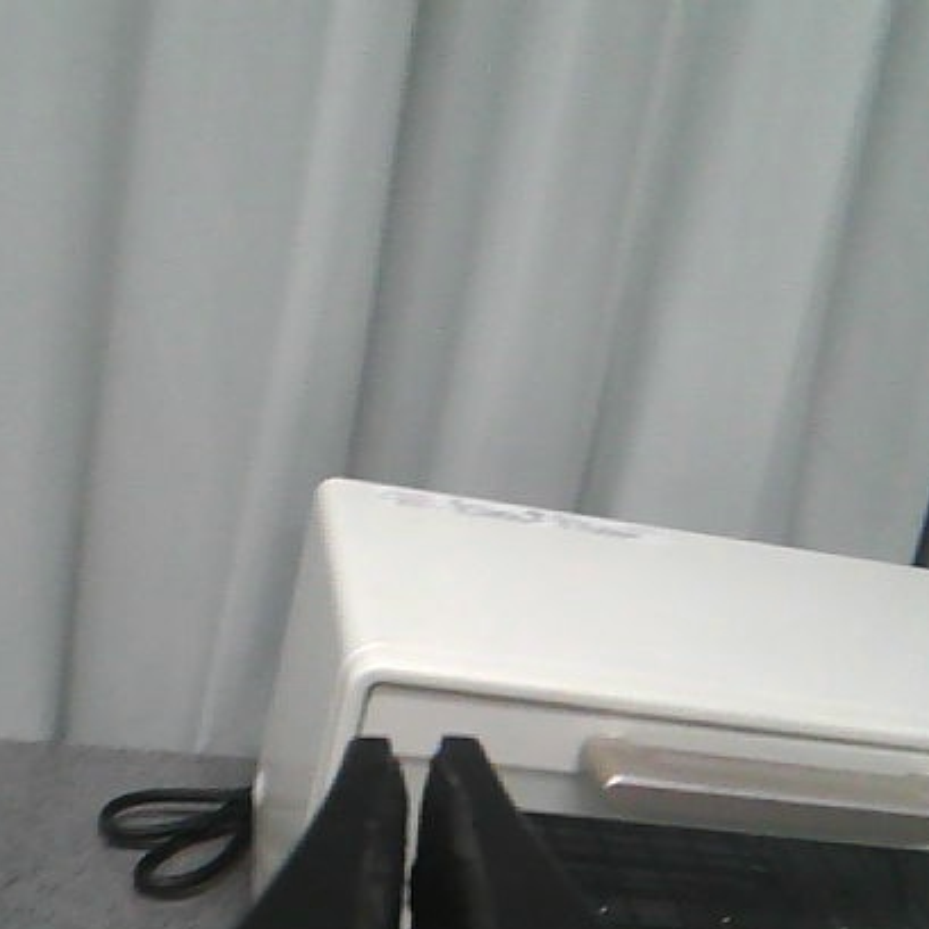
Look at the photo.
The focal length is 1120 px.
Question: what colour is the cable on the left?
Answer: black

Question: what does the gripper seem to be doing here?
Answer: approaching the front of the appliance

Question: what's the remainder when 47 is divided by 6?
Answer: 5

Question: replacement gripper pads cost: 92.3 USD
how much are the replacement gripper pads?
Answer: The replacement gripper pads cost 92.3 USD.

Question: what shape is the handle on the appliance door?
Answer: It's a long, straight horizontal bar with a rounded end.

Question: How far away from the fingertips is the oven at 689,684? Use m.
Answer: 0.285

